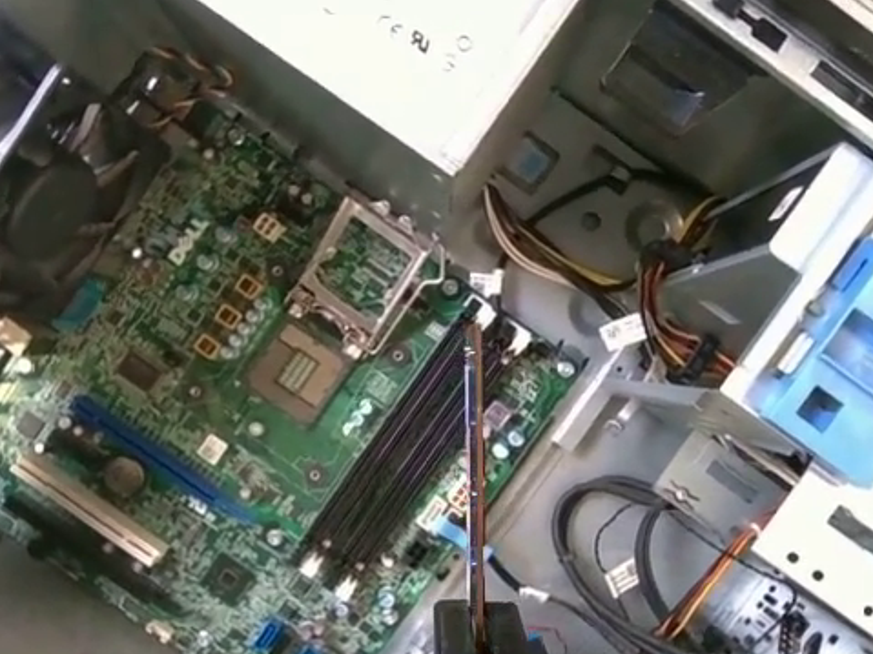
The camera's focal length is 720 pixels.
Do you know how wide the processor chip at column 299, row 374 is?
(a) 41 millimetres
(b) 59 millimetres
(a) 41 millimetres
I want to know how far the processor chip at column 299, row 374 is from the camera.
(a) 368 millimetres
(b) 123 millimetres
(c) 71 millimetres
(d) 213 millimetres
(a) 368 millimetres
